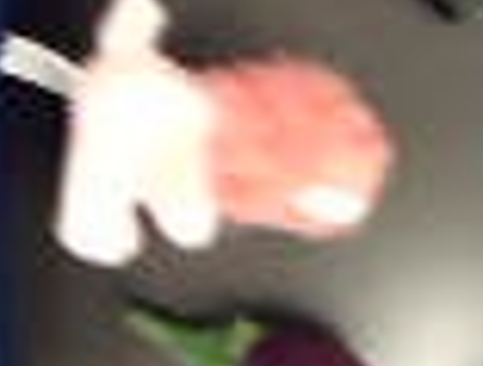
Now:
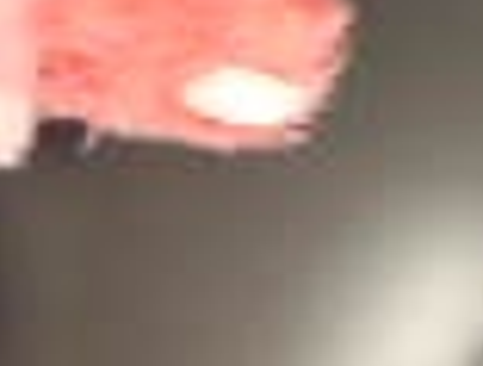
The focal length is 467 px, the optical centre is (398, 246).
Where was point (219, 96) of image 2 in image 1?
[312, 202]
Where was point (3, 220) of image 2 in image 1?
[123, 275]
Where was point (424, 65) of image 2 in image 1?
[428, 166]
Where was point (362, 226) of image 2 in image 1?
[383, 284]
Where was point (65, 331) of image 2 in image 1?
[160, 361]
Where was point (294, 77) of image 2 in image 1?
[358, 194]
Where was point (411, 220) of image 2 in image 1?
[419, 279]
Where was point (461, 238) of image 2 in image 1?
[455, 293]
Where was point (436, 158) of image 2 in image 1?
[437, 233]
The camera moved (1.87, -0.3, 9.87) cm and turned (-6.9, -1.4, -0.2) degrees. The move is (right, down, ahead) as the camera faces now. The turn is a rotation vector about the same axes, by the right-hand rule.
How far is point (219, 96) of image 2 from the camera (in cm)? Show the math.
In image 1: (312, 202)
Lens distortion: too large to triangulate
Depth ≈ 13.6 cm
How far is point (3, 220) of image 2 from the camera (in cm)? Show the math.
In image 1: (123, 275)
Lens distortion: too large to triangulate
Depth ≈ 18.1 cm
